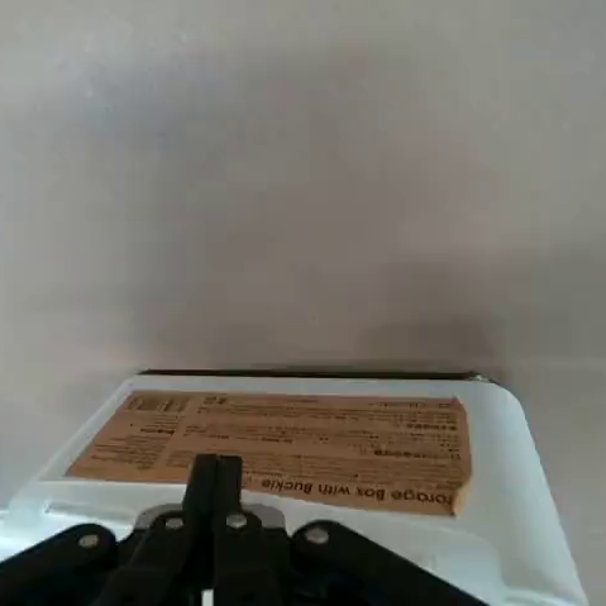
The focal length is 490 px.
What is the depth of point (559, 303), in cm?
18.8
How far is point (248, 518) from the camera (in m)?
0.11
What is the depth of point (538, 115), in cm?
16.0
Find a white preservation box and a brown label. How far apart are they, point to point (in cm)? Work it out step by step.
White preservation box: at (504, 552), depth ≈ 13.4 cm
Brown label: at (363, 453), depth ≈ 18.0 cm
Offset across the image ≈ 3.1 cm
Depth offset = 18.0 - 13.4 = 4.6 cm
Total distance = √(offset across the image² + depth offset²) = √(3.1² + 4.6²) = 5.5 cm
